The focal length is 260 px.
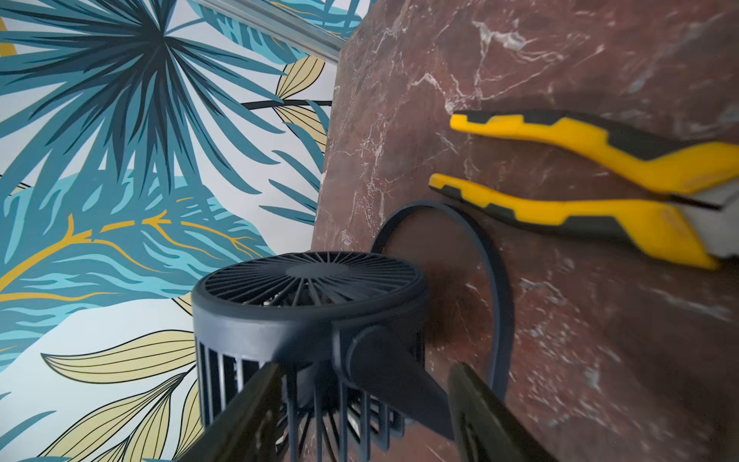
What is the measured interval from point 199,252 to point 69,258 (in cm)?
15.3

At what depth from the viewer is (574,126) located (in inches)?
4.09

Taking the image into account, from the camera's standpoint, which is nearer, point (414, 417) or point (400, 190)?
point (414, 417)

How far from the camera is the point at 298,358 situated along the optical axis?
8.9 cm

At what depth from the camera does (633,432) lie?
9.1 cm

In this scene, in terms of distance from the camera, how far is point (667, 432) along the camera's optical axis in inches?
3.34

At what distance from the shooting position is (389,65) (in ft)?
0.933

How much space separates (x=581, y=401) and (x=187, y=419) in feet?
1.858

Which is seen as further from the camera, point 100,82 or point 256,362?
point 100,82

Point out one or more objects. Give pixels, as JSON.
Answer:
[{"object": "small navy desk fan", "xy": [308, 295]}]

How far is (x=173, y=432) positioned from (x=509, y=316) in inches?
22.27

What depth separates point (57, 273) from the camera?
0.354 meters

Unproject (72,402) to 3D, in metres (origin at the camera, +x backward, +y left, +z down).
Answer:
(-0.372, 0.417, 0.235)

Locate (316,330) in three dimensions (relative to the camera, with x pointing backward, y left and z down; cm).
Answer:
(-8.8, 1.6, 3.3)

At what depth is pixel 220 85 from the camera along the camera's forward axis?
426 millimetres

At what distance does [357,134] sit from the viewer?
0.335 meters

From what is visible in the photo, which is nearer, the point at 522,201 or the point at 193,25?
the point at 522,201
